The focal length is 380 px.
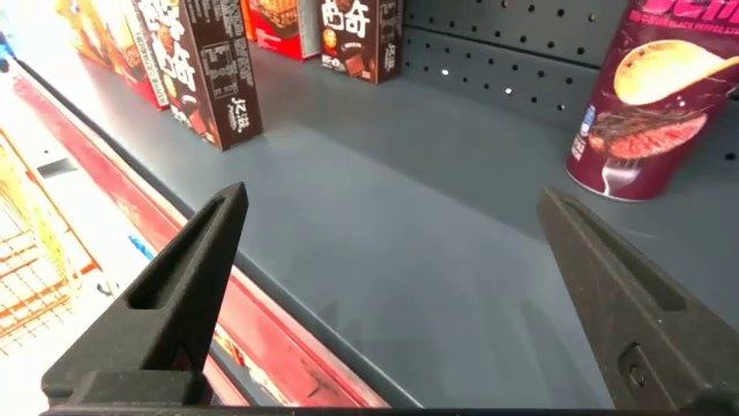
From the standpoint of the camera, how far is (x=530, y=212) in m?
0.287

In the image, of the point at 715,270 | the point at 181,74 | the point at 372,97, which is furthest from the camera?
the point at 372,97

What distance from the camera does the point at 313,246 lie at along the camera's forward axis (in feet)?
0.865

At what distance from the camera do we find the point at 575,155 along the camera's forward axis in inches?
12.21

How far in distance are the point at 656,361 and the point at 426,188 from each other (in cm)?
24.2

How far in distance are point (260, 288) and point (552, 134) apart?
11.91 inches

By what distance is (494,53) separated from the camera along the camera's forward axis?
0.398 metres

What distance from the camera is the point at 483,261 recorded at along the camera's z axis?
25.2 centimetres

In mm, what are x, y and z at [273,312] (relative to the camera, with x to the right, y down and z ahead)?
(-60, 67, 240)

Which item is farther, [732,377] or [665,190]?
[665,190]

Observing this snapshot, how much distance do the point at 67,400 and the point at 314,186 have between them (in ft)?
0.839

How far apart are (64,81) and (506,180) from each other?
1.731 feet

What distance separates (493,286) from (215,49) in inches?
10.71

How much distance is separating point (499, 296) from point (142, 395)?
212 mm

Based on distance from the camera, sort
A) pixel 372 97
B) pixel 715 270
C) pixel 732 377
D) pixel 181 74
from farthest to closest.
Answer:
pixel 372 97 > pixel 181 74 > pixel 715 270 > pixel 732 377

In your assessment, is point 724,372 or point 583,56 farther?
point 583,56

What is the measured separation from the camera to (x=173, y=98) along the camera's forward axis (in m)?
0.367

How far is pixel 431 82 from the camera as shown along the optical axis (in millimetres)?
460

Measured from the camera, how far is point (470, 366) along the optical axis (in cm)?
20.1

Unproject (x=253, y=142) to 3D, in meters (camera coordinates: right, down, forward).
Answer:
(-0.109, -0.062, 0.360)

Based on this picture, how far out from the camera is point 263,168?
331 mm

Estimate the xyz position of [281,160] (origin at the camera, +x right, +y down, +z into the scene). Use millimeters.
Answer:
(-77, -42, 340)

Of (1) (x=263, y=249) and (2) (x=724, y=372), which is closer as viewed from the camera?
(2) (x=724, y=372)
